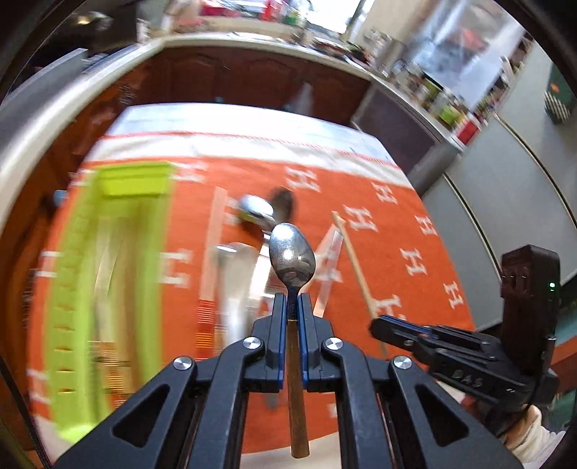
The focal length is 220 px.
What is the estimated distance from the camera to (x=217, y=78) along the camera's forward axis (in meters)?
0.796

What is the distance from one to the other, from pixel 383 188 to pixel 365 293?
0.241 meters

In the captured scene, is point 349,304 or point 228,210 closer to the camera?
point 349,304

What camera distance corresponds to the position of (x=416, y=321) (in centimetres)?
25.6

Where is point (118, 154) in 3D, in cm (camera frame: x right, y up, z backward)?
(-27.7, 14.8, -26.3)

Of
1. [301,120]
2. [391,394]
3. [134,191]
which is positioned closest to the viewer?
[391,394]

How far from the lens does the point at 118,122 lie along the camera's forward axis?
31.0 centimetres

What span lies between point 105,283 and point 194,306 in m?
0.103

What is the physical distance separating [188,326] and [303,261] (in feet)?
0.436

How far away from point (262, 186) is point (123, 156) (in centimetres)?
24.0

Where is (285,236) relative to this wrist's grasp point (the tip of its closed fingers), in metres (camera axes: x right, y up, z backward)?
(-0.001, 0.040, -0.009)

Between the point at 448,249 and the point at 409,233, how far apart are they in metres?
0.458

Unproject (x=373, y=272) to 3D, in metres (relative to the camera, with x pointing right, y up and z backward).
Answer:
(0.115, -0.036, -0.280)

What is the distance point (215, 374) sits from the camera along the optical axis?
62mm

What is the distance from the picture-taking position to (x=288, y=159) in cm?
35.6

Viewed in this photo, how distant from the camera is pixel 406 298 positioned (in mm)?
272

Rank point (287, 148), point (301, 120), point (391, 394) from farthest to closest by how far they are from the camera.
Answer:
point (301, 120)
point (287, 148)
point (391, 394)

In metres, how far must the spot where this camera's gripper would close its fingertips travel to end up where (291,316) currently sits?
0.016

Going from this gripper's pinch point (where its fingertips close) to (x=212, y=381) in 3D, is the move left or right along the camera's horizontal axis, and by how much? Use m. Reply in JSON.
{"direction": "left", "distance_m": 0.024}

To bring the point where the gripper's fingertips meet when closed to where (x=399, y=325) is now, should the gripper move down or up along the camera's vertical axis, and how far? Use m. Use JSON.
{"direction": "down", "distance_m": 0.029}

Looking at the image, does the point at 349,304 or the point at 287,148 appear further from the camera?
the point at 287,148

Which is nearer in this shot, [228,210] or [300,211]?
[228,210]

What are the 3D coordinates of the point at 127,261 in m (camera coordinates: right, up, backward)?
(-0.170, -0.017, -0.192)

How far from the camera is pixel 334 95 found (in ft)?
3.240

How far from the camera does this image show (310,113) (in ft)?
3.509

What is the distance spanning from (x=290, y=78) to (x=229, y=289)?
1098 mm

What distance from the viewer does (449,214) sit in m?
0.633
